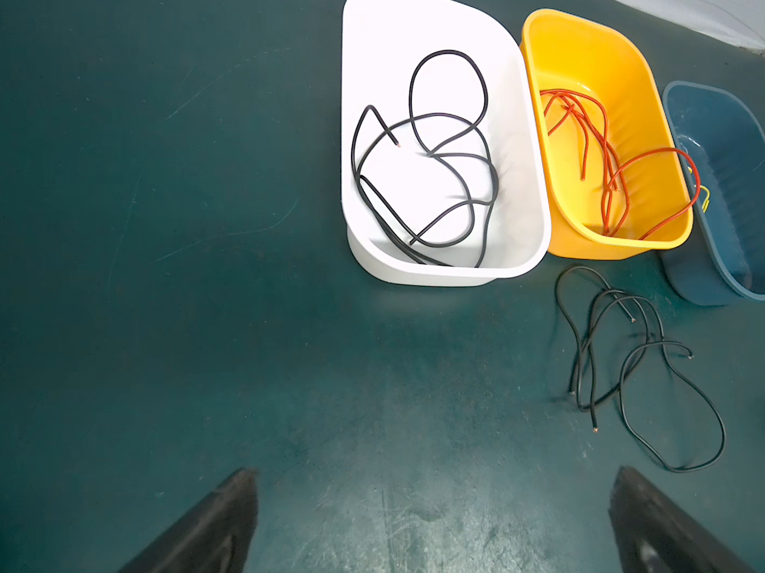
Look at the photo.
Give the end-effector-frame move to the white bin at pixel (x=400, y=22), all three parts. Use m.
You'd move 0.023m to the left, 0.145m up and 0.332m forward.
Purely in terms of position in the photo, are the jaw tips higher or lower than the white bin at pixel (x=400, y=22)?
In the photo, the jaw tips appear lower than the white bin at pixel (x=400, y=22).
